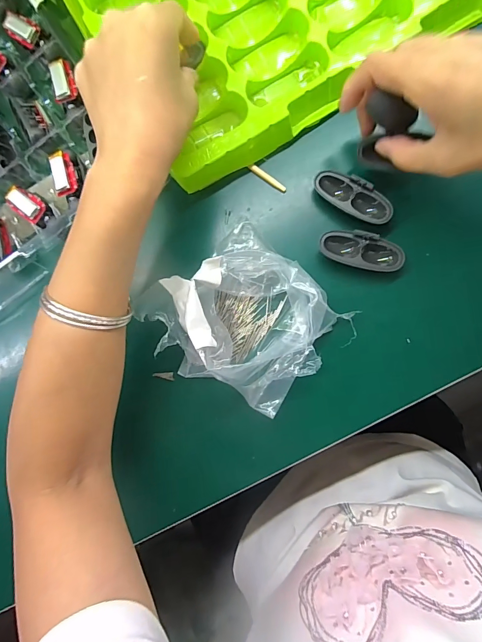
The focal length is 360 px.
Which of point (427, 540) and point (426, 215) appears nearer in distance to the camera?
point (427, 540)

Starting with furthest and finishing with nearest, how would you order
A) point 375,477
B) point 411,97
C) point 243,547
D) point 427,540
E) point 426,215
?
point 243,547
point 375,477
point 426,215
point 427,540
point 411,97

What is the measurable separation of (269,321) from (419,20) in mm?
262

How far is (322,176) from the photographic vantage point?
0.297 m

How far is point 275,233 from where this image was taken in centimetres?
31.9

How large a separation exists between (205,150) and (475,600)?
1.159 ft

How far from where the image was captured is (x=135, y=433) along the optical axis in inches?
12.47

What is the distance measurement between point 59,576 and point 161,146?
10.19 inches

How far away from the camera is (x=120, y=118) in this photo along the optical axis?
0.222 metres

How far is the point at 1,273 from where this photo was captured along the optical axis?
1.123ft

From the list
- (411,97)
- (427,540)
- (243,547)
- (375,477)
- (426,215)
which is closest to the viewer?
(411,97)

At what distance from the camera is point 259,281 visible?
1.012 ft

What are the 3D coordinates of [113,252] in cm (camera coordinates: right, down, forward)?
(-8.2, -4.4, 23.0)

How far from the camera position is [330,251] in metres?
0.294

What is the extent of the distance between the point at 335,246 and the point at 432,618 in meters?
0.251

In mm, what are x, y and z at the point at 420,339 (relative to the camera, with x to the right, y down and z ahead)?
(153, 16, 305)

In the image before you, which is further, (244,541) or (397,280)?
(244,541)

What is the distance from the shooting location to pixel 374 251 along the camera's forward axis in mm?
295

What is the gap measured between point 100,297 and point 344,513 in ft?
0.934

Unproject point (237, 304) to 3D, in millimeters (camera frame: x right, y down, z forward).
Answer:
(-3, -15, 315)

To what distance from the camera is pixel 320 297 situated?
0.285 meters

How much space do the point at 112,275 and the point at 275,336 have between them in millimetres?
139

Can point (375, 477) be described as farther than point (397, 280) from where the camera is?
Yes
